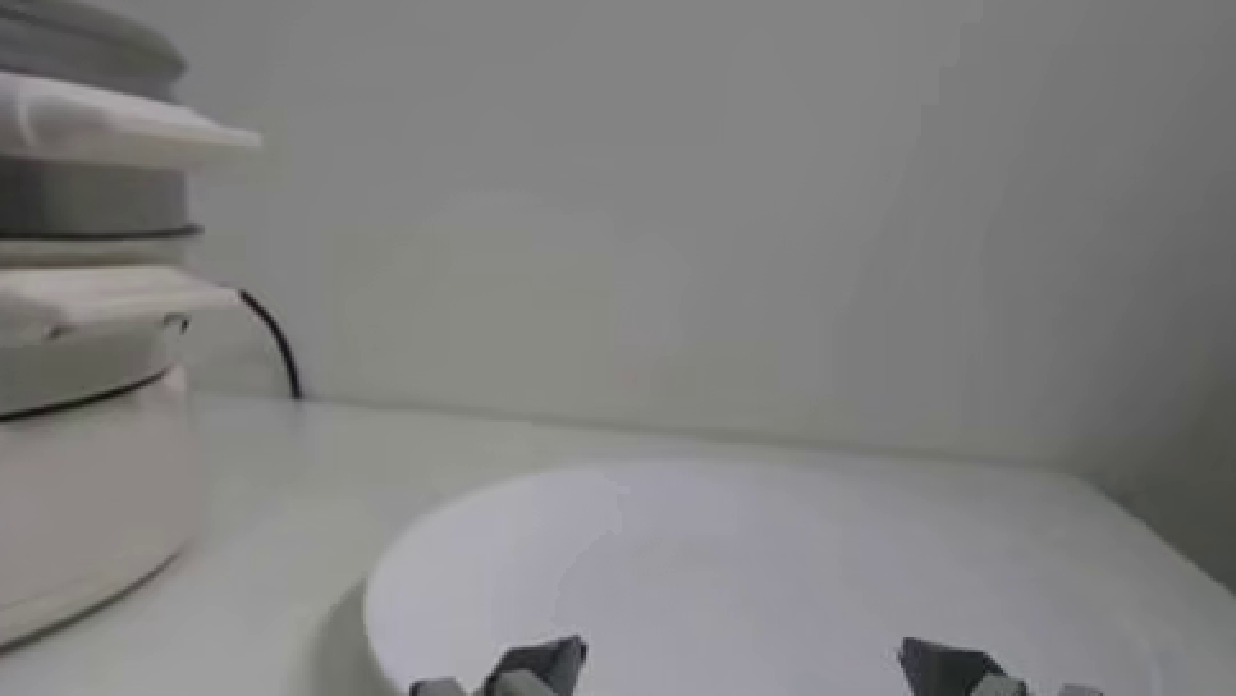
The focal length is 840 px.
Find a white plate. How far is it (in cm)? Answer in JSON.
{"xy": [743, 579], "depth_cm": 41.3}
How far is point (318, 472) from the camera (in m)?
0.519
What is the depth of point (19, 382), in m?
0.283
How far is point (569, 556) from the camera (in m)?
0.408
